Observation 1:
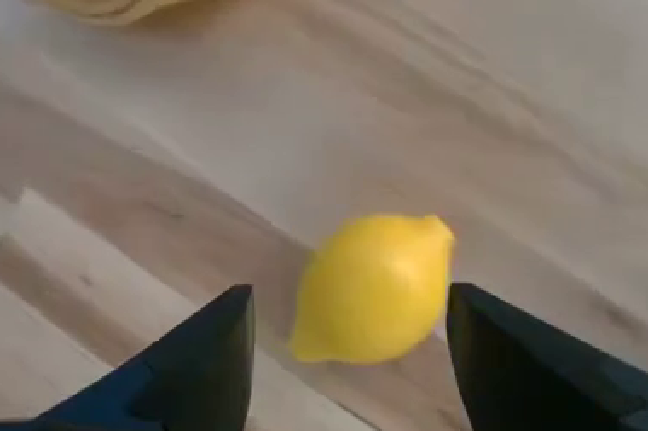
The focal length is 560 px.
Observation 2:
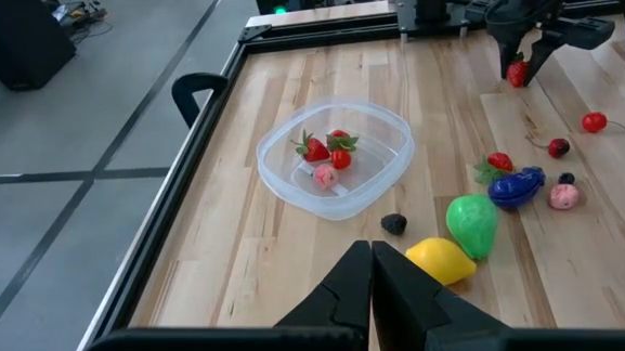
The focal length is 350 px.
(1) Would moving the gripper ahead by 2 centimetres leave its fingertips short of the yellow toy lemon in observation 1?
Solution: yes
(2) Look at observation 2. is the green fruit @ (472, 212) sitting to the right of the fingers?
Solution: yes
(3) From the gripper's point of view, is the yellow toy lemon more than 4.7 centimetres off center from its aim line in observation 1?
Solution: no
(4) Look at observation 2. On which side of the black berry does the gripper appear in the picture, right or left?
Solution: left
